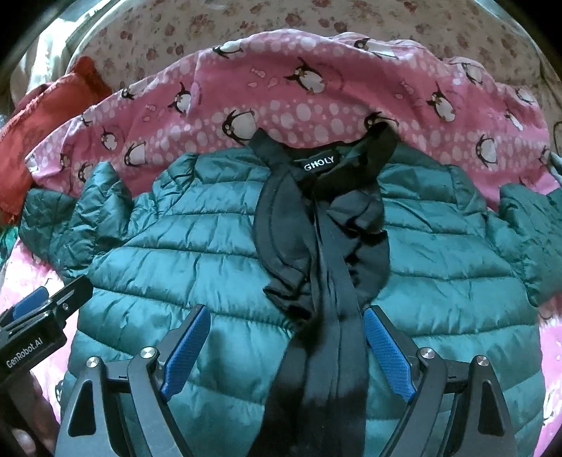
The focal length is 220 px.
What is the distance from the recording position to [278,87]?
8.74 inches

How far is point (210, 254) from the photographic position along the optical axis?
6.54 inches

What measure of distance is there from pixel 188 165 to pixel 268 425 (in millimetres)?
285

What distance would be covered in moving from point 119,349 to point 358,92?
0.356 m

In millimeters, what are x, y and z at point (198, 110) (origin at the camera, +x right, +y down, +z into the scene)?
(-120, -197, 246)

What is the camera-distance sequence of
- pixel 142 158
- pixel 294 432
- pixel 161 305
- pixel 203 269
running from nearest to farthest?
pixel 294 432
pixel 161 305
pixel 203 269
pixel 142 158

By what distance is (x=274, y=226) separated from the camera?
17.9cm

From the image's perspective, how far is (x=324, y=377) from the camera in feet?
0.320

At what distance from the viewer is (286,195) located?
0.654 feet

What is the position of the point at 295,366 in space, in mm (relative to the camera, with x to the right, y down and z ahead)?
(6, 62, 103)

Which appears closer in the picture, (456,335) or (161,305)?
(456,335)

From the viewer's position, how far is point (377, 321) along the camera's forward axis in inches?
3.79

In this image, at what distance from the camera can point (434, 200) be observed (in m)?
0.192

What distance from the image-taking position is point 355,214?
170 mm

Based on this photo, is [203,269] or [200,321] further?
[203,269]

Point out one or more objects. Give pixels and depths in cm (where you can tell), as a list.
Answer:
- puffer jacket (218, 253): 17.0 cm
- black lining strip (337, 316): 11.8 cm
- beige floral fabric (245, 21)

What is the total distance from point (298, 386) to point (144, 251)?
0.554 feet

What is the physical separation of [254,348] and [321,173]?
0.612 ft
